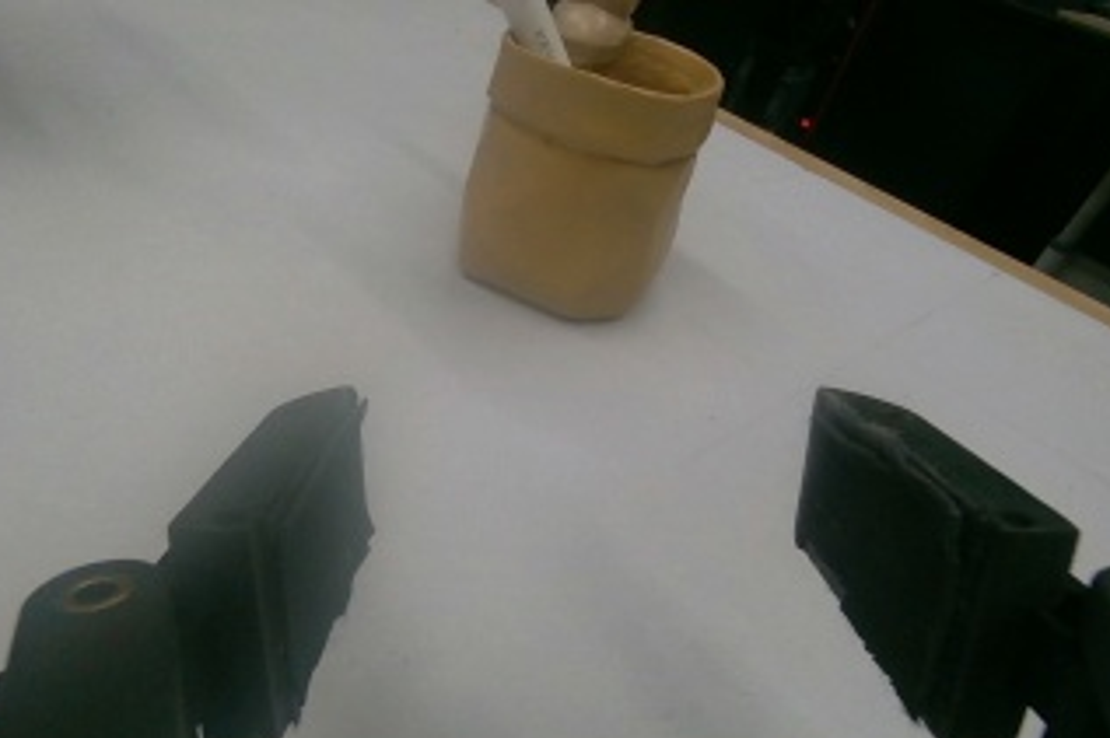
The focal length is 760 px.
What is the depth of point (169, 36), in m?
0.375
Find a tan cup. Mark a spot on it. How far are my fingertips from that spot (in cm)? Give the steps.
Where the fingertips would meet: at (584, 463), depth ~ 11.2 cm
Tan cup: at (593, 134), depth ~ 21.2 cm
Forward = object depth - fingertip depth = 21.2 - 11.2 = 10.0 cm
Right of the fingertips ~ 1.0 cm
Down from the fingertips ~ -8.6 cm
Straight-line distance = sqrt(forward**2 + right**2 + down**2) = sqrt(10.0**2 + 1.0**2 + (-8.6)**2) = 13.2 cm
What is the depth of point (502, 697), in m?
0.146
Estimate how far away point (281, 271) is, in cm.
24.0
